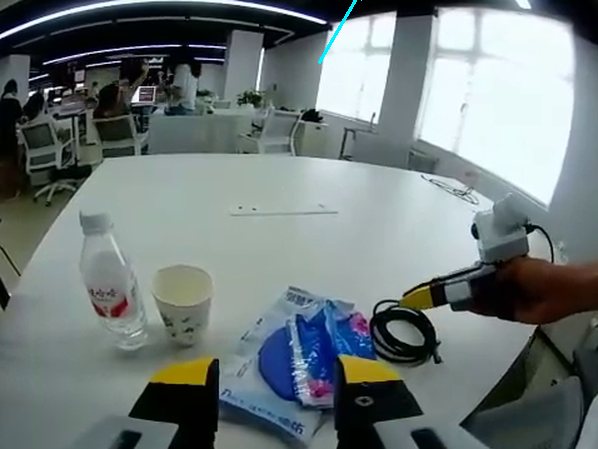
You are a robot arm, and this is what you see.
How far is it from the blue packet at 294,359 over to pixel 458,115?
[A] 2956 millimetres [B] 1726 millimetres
[A]
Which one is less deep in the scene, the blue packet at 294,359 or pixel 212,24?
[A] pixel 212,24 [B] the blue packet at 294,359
[B]
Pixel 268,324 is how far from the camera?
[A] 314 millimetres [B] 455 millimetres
[A]
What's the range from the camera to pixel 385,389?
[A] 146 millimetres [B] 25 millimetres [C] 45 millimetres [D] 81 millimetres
[D]
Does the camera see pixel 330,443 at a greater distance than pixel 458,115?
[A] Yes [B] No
[B]
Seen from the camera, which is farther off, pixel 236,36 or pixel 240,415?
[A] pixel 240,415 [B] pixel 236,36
[B]
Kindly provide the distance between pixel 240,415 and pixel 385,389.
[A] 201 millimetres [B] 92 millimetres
[A]
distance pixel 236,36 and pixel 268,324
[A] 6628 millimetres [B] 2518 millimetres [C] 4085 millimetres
[A]
